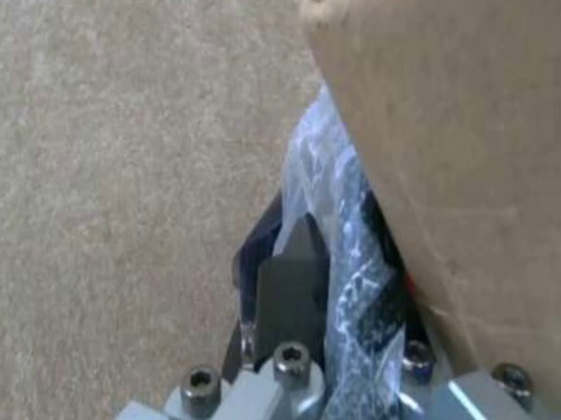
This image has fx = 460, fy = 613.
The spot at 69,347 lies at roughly 14.0 in from the camera.
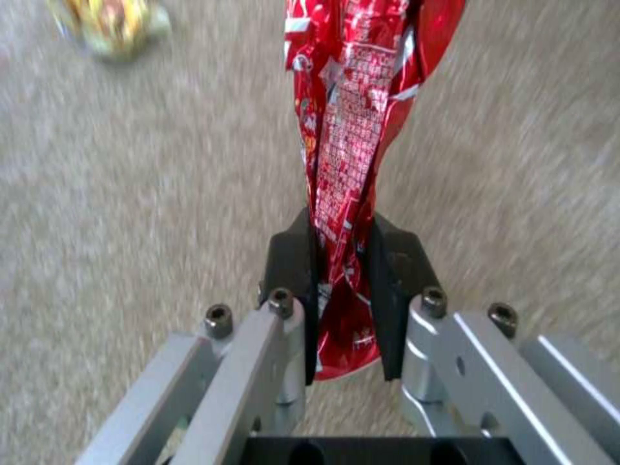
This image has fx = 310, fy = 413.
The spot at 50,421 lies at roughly 6.9 in from the camera.
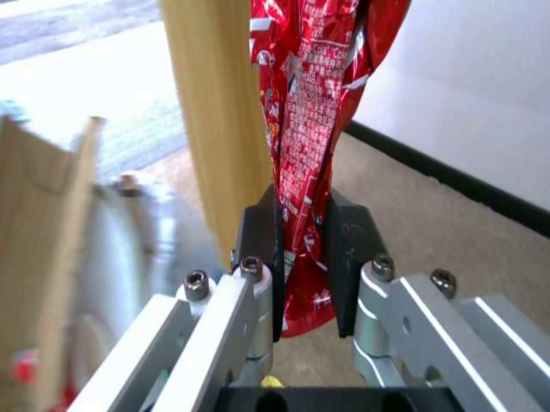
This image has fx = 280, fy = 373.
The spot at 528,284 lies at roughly 23.6 in from the camera.
